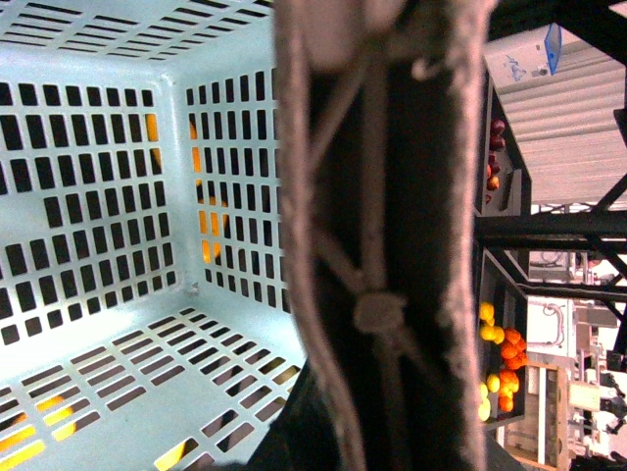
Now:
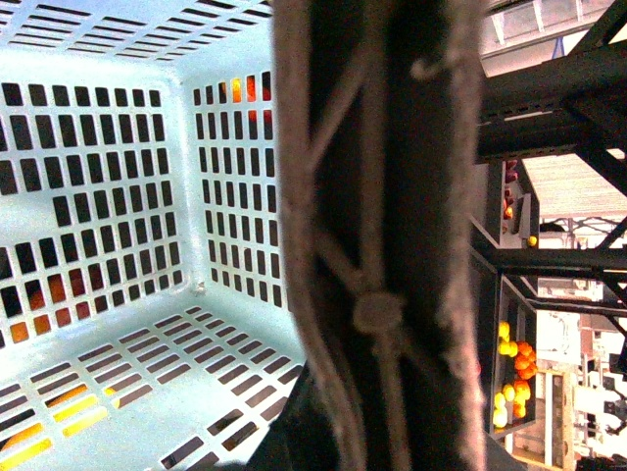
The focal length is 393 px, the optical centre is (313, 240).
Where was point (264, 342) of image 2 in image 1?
[258, 343]
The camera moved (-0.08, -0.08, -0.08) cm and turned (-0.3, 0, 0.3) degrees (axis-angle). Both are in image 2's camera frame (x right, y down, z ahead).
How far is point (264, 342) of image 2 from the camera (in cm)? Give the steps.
In image 1: (258, 343)
Lens distortion: small
Without the rotation = (258, 343) rotated by (0.3, 0, -0.3) degrees = (259, 341)
Shift in x = 259 - 264 = -5 px, too small to triangulate
Depth ≈ 30.3 cm
